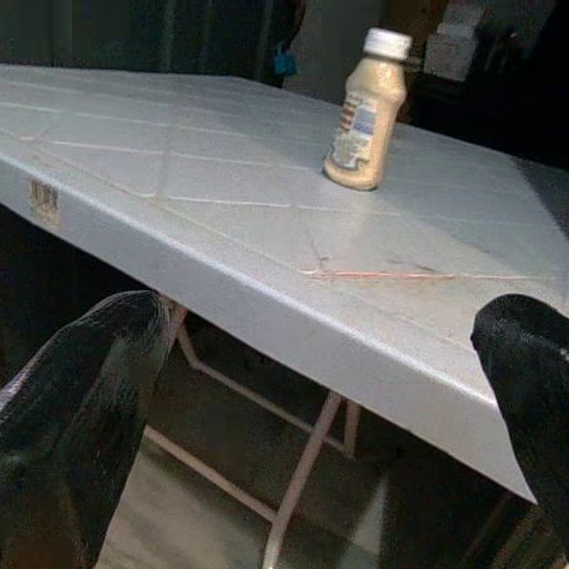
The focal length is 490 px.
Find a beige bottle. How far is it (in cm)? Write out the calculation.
Position in the image: (375, 89)
Opposite edges: (348, 186), (392, 33)
Size in the image = √((392 - 348)² + (186 - 33)²) = 159 px
Actual size ≈ 13.5 cm
Distance = focal length · actual size / size in the image = 490 · 13.5 / 159 = 41.6 cm
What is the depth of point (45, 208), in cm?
34.4
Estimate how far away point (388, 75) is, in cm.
42.2
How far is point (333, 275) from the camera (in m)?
0.302
